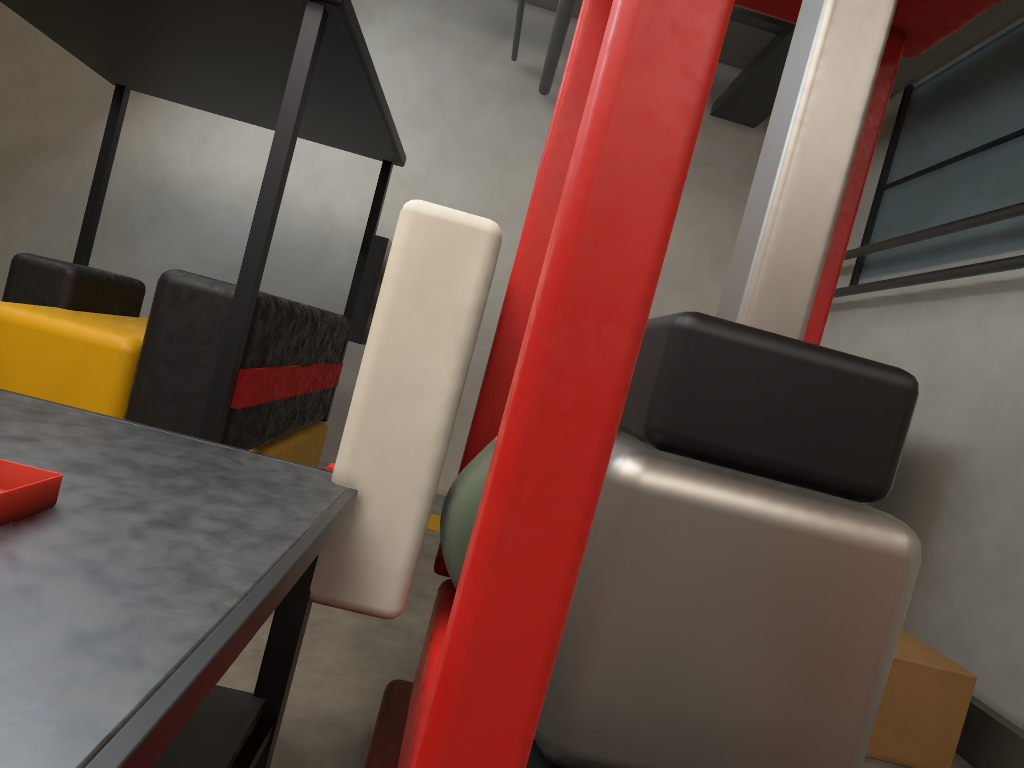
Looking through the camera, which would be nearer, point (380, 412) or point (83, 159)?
point (380, 412)

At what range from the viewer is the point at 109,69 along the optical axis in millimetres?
3690

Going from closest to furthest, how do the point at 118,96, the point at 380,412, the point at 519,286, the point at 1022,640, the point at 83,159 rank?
the point at 380,412, the point at 519,286, the point at 1022,640, the point at 118,96, the point at 83,159

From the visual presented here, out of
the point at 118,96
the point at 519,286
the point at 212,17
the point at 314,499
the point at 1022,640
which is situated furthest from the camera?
the point at 118,96

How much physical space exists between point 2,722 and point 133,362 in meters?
2.237

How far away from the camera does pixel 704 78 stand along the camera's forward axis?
1.787 feet

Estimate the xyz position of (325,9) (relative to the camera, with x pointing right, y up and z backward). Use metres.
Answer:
(-0.664, 1.334, -2.258)

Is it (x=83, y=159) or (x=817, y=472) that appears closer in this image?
(x=817, y=472)

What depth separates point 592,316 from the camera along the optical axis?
21.53 inches

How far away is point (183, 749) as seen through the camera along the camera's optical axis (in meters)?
1.276

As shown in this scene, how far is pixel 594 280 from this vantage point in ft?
1.790

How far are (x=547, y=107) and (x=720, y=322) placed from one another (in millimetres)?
4728

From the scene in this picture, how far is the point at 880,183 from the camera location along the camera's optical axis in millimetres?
4933

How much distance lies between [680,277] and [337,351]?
300.0 cm

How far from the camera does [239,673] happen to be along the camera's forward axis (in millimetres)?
2110

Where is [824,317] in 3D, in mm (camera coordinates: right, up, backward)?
(959, 204, -1945)

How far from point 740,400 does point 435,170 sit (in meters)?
4.649

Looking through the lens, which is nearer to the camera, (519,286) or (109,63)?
(519,286)

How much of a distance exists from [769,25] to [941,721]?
4028mm

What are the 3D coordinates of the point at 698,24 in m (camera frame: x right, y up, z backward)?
(0.159, 0.306, -0.540)

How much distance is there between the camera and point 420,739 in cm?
58.6

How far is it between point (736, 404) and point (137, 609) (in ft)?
2.971

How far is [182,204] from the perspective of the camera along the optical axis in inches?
202.24
